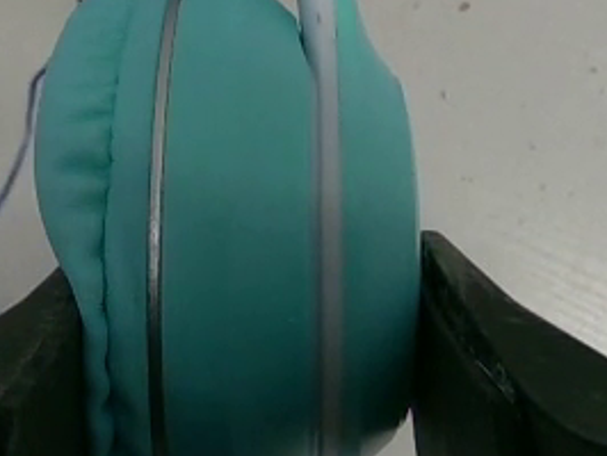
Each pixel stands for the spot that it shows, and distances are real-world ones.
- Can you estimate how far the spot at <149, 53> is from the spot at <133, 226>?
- 0.9 inches
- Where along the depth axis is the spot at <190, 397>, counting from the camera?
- 4.4 inches
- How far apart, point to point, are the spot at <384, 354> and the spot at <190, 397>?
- 1.0 inches
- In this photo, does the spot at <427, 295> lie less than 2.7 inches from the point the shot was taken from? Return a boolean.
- false
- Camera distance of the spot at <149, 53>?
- 4.6 inches
